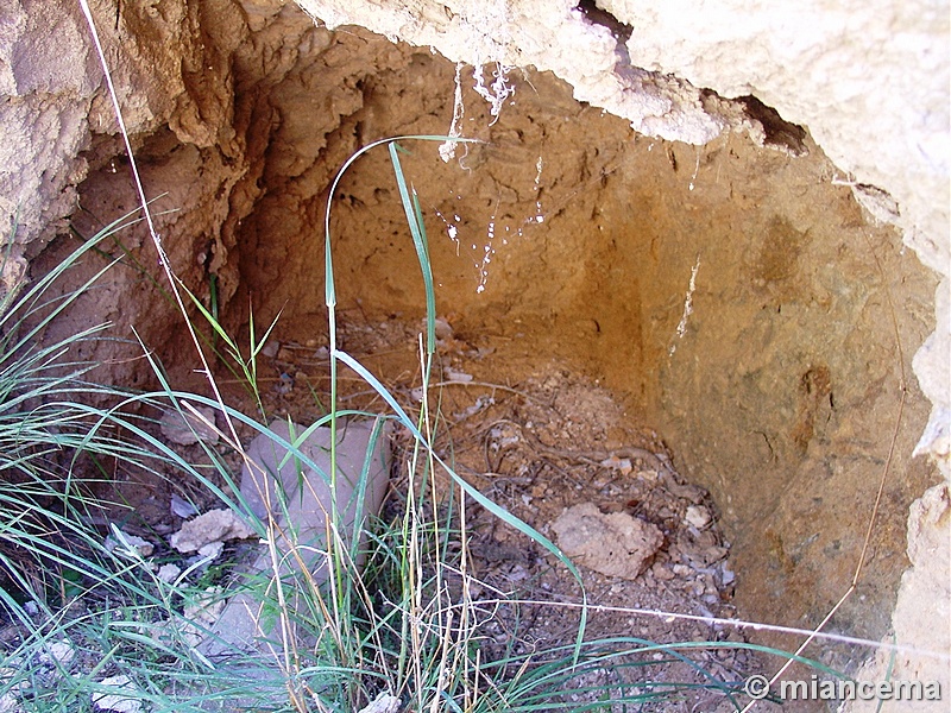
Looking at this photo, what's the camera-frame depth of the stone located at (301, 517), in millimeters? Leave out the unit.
1395
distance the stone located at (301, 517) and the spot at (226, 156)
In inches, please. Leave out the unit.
15.9
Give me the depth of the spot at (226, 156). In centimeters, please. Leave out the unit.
145.1
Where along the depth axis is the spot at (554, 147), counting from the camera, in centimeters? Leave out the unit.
154.9
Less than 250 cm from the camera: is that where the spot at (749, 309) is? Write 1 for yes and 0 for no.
1
